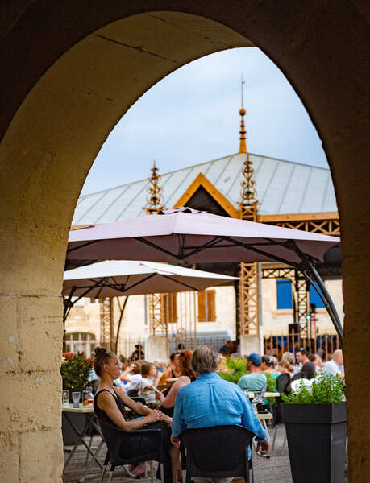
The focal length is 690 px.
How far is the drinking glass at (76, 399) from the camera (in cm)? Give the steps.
Opposite edges: (76, 391), (76, 407)
Actual size ≈ 16.6 cm
Size in pixels = 407 − 391 = 16 px
Depth = focal length × actual size / size in pixels = 690 × 16.6 / 16 = 715.9 cm
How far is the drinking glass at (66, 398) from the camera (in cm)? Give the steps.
Opposite edges: (65, 389), (65, 406)
Actual size ≈ 18.6 cm
Size in pixels = 406 − 389 = 17 px
Depth = focal length × actual size / size in pixels = 690 × 18.6 / 17 = 754.9 cm
